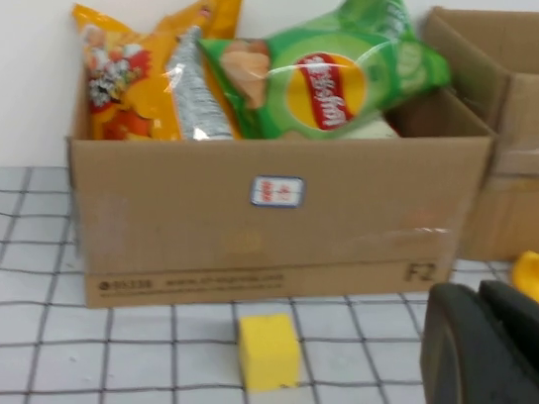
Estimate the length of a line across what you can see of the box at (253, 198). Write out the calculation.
Real size ~ 29.2 cm
Opposite edges: (74, 195), (471, 202)
Size in pixels = sqrt((471 - 74)**2 + (202 - 195)**2) = 397 px
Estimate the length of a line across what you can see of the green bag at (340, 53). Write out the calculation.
Real size ~ 15.2 cm
Opposite edges: (234, 108), (409, 19)
Size in pixels = sqrt((409 - 234)**2 + (108 - 19)**2) = 196 px
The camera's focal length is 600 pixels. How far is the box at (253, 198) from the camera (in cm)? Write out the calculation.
Distance = focal length * real size / size in pixels = 600 * 29.2 / 397 = 44.1 cm
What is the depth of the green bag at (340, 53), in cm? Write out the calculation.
Distance = focal length * real size / size in pixels = 600 * 15.2 / 196 = 46.5 cm
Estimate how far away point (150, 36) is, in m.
0.485
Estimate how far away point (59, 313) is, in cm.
45.7
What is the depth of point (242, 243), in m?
0.446
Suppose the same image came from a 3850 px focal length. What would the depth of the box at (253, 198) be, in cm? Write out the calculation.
Distance = focal length * real size / size in pixels = 3850 * 29.2 / 397 = 283.2 cm
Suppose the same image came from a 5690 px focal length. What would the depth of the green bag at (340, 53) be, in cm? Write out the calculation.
Distance = focal length * real size / size in pixels = 5690 * 15.2 / 196 = 441.3 cm
